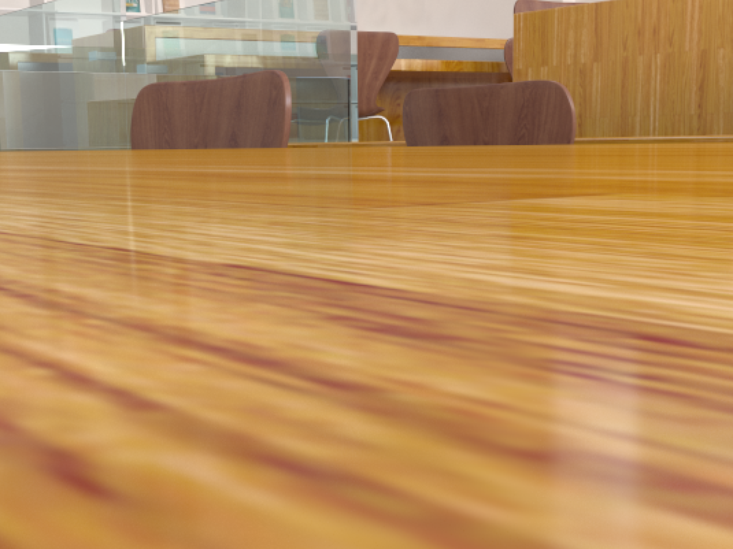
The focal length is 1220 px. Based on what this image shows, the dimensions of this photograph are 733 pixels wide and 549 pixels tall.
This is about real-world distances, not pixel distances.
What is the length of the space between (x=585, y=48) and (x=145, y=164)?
3147 mm

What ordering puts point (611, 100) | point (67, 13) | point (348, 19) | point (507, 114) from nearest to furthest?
point (507, 114), point (611, 100), point (348, 19), point (67, 13)

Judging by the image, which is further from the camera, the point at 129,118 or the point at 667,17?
the point at 129,118

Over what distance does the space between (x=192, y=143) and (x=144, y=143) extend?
4.5 inches

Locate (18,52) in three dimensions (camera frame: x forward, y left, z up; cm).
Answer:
(598, 171, 109)

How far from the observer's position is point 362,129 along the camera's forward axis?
5.78 m

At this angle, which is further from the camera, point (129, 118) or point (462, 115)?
point (129, 118)

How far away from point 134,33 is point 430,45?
1654 millimetres

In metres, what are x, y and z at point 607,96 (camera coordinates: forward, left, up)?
(3.24, -0.62, 0.46)

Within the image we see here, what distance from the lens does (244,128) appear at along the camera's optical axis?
4.76 feet

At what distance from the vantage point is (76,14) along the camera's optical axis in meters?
5.40

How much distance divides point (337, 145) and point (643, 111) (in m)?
0.96

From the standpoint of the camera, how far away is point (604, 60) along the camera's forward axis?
10.6 feet

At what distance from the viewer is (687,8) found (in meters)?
3.03

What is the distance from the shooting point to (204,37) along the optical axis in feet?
14.8

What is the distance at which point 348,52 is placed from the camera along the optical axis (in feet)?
12.5

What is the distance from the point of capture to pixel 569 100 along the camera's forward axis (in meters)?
1.78

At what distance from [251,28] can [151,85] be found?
8.79ft

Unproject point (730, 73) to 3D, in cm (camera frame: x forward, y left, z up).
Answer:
(294, -85, 47)

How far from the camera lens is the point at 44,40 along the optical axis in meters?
5.71

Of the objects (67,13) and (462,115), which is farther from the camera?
(67,13)

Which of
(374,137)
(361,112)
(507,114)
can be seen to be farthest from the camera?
(374,137)

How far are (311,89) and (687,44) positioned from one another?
1.16 m
